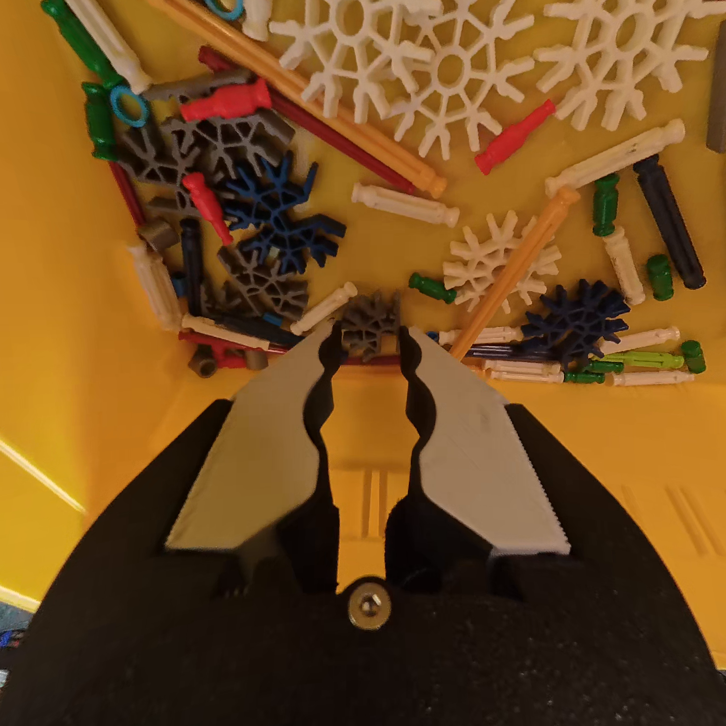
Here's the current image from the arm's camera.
Operator: Let me know the depth of the surface at [585, 697].
Robot: 4.2 centimeters
Operator: distance camera the surface at [457, 71]
Robot: 9.3 centimeters
Operator: how far the surface at [341, 454] from the surface at [695, 153]
Robot: 14.4 centimeters
Operator: If I'm looking through this camera, how far away is the surface at [606, 437]?
Robot: 15.1 centimeters
Operator: Tell me the distance between the camera and the surface at [96, 177].
Robot: 11.0 centimeters
Operator: Depth estimate for the surface at [695, 153], please.
Robot: 10.2 centimeters
Operator: Using depth, how far is the surface at [96, 177] from the surface at [681, 452]?
Robot: 22.6 centimeters
